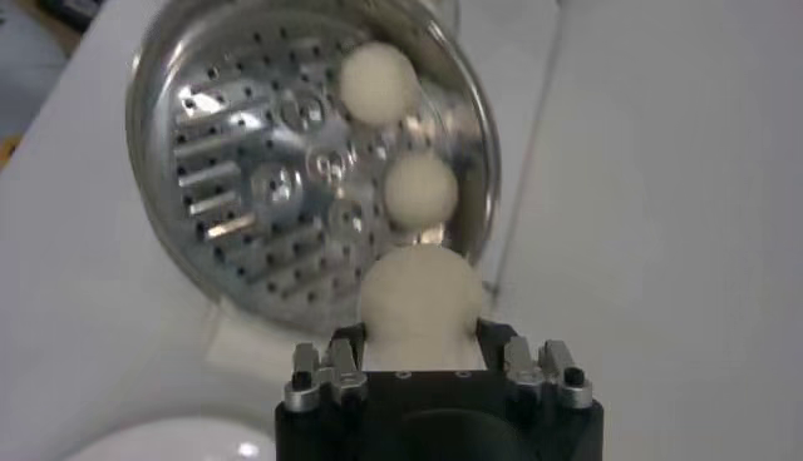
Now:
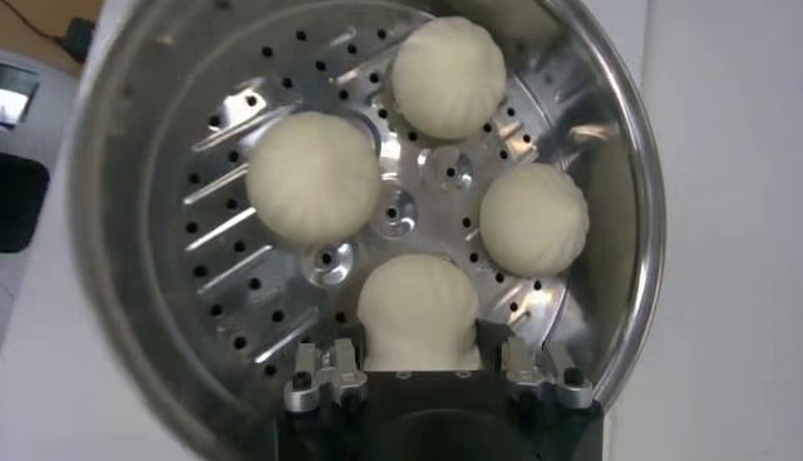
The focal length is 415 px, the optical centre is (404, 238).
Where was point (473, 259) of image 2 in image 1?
[376, 210]
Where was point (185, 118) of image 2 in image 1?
[194, 63]
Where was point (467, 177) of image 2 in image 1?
[381, 151]
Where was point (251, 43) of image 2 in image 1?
[247, 27]
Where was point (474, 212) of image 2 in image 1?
[382, 177]
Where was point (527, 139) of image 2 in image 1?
[427, 138]
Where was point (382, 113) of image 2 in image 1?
[328, 97]
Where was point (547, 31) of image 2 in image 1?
[446, 68]
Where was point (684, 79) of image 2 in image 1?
[557, 134]
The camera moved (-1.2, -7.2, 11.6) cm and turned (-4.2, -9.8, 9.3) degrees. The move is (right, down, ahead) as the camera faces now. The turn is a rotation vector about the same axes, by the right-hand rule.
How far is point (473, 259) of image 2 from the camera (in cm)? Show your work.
In image 1: (376, 210)
Lens distortion: small
With the camera's turn undone = (376, 210) rotated by (4.2, 9.8, -9.3) degrees = (440, 178)
Disparity in y = 178 − 259 = -81 px
Pixels from centre = 178 − 238 = -60 px
Depth = (focal length × move down − pixels from centre × move ahead) ÷ disparity = (415 × (-7.2) − (-60) × 11.6) ÷ (-81) = (-2988 − (-696)) ÷ (-81) = -2292 ÷ (-81) = 28.3 cm
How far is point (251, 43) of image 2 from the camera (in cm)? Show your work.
In image 1: (247, 27)
Lens distortion: small
With the camera's turn undone = (247, 27) rotated by (4.2, 9.8, -9.3) degrees = (286, 23)
Disparity in x = 286 − 251 = 35 px
Pixels from centre = 286 − 404 = -118 px
Depth = (focal length × move right − pixels from centre × move ahead) ÷ disparity = (415 × (-1.2) − (-118) × 11.6) ÷ 35 = (-498 − (-1368.8)) ÷ 35 = 870.8 ÷ 35 = 24.9 cm
